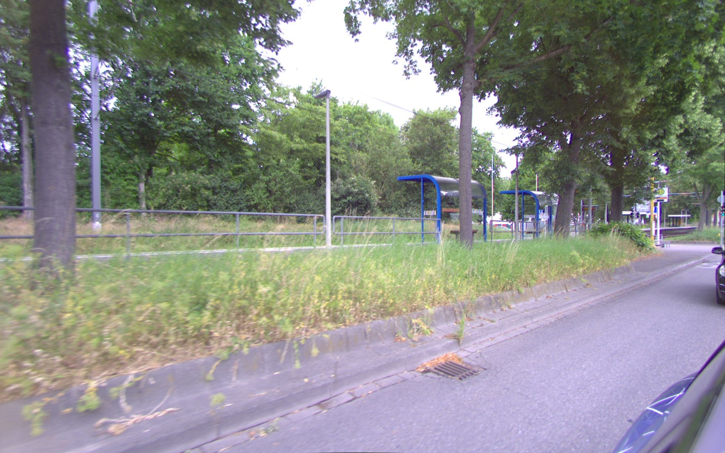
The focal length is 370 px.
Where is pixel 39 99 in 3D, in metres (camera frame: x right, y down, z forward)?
(-3.81, -1.41, 4.49)

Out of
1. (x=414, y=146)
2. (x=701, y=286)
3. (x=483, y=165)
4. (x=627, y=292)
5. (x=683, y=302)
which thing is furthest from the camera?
(x=483, y=165)

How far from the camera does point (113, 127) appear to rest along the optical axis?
18.0 metres

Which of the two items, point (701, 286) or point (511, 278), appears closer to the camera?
point (511, 278)

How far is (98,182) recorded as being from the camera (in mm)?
16280

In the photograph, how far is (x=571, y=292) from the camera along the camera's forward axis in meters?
7.70

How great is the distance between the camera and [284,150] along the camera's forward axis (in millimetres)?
24079

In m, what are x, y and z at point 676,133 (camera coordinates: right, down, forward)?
(13.77, -3.69, 16.18)

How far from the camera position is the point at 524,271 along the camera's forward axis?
22.6 feet

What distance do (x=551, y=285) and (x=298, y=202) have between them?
1847 cm

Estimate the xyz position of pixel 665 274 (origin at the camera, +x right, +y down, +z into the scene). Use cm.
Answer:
(968, 157, 1180)

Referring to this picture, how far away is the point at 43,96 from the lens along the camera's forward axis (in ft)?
14.8

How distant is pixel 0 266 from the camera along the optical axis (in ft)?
13.8

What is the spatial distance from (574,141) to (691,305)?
858 cm

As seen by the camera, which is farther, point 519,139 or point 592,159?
point 592,159

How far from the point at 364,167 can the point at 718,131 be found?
66.6ft

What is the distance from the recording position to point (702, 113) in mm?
16592

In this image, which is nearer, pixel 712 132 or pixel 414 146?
pixel 712 132

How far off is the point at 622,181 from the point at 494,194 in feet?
67.2

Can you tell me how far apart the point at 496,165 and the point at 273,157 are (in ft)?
94.3

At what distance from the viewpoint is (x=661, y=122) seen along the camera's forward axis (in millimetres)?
13637

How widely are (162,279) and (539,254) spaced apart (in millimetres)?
7133

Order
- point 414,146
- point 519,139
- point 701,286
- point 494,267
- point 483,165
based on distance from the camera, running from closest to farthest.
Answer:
point 494,267 < point 701,286 < point 519,139 < point 414,146 < point 483,165
